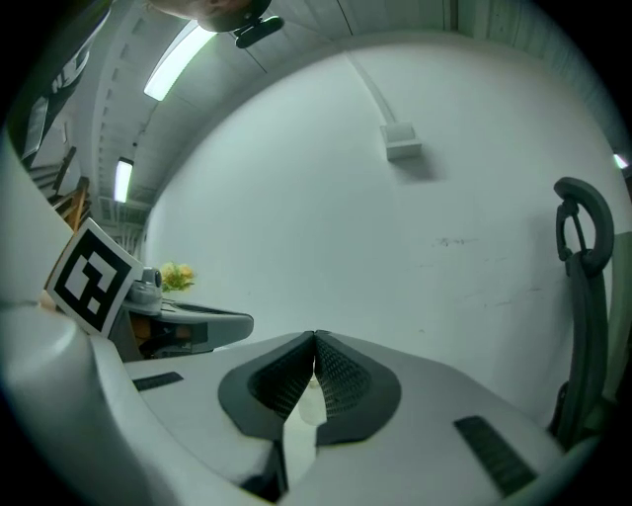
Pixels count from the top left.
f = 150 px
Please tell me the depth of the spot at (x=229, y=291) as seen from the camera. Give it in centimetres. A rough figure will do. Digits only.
54
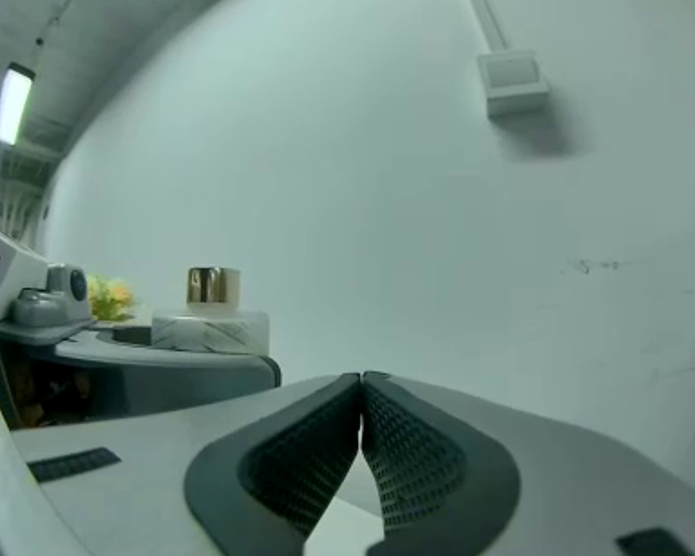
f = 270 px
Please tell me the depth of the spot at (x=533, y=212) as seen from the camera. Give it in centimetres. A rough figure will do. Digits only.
30
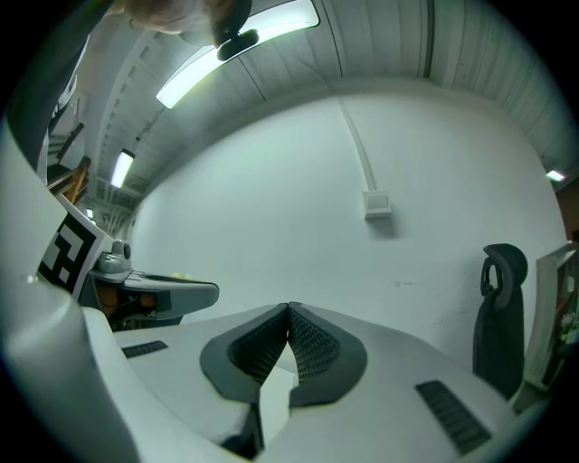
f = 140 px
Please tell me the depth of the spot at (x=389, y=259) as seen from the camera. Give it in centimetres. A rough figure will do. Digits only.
39
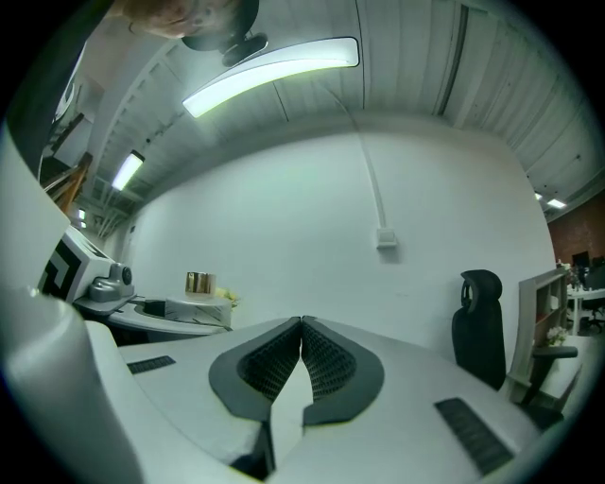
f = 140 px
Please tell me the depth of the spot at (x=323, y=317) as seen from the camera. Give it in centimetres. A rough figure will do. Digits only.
61
